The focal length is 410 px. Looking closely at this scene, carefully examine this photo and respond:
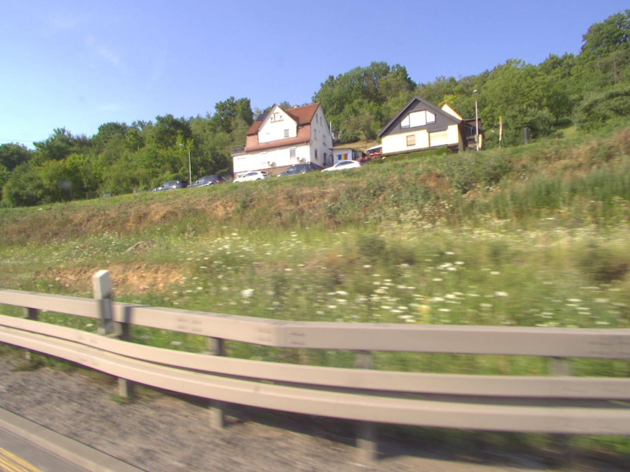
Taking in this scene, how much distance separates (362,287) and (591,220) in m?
12.3

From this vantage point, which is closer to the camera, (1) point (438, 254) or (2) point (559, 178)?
(1) point (438, 254)

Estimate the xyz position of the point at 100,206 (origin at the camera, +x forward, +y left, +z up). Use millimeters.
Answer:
(40061, 21074, 2740)

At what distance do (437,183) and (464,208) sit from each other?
4.95m

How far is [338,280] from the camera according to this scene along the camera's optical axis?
8726 millimetres

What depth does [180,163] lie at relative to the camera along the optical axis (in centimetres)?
7345

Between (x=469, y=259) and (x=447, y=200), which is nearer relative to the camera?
(x=469, y=259)

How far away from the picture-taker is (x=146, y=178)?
67438 mm

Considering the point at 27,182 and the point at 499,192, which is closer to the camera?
the point at 499,192

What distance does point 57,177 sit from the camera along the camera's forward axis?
217 feet

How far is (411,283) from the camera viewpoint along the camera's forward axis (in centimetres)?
760

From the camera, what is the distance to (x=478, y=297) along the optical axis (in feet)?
18.4

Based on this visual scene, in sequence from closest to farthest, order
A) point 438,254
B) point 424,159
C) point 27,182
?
point 438,254 → point 424,159 → point 27,182

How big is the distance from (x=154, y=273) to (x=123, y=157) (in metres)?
70.1

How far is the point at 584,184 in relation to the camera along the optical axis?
16.8 meters

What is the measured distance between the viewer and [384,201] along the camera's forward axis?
24629mm

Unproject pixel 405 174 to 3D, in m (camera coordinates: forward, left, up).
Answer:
(27.41, -6.08, 3.97)

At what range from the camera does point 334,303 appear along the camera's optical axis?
722cm

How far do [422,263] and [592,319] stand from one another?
3.38 meters

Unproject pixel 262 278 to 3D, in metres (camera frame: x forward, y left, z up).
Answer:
(8.67, 1.12, -0.88)

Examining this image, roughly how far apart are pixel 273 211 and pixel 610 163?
17278mm

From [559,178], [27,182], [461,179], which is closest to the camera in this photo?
[559,178]

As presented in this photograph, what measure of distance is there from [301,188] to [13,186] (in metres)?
60.0
